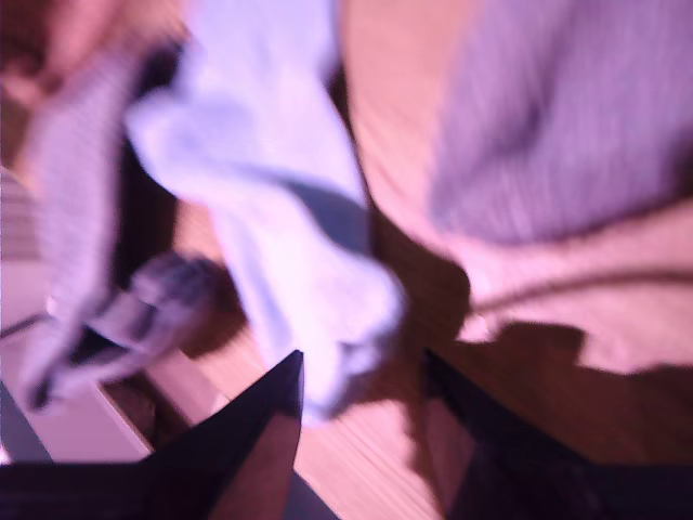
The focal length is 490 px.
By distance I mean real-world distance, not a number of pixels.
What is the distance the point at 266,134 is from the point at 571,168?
10.1cm

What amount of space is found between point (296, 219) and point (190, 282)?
0.050 m

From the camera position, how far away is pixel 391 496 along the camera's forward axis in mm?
152

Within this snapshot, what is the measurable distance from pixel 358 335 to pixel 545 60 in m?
0.089

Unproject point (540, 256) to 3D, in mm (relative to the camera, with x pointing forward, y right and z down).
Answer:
(131, 50, -2)

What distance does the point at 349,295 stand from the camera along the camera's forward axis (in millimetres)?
141

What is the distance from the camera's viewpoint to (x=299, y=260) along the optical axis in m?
0.150

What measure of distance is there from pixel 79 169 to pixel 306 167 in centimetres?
10.1

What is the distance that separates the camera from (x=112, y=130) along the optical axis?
18.7cm

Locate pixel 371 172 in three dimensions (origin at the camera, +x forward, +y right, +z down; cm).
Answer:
(15.9, 0.6, -2.9)

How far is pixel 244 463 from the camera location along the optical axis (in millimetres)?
83

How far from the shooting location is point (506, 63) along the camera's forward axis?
0.450 ft

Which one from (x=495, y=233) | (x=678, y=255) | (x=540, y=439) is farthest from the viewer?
(x=495, y=233)

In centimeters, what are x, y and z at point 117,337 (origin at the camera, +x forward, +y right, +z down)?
(17.3, -8.3, 2.6)

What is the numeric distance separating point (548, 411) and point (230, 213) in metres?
0.114

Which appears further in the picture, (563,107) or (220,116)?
(220,116)

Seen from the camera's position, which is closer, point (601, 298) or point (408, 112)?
point (601, 298)

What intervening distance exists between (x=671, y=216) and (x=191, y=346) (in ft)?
0.562

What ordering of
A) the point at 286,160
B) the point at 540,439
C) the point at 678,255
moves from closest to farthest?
the point at 540,439 < the point at 678,255 < the point at 286,160

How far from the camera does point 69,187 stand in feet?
0.665

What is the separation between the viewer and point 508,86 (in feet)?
0.449

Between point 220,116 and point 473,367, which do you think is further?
point 220,116

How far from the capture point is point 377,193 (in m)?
0.158
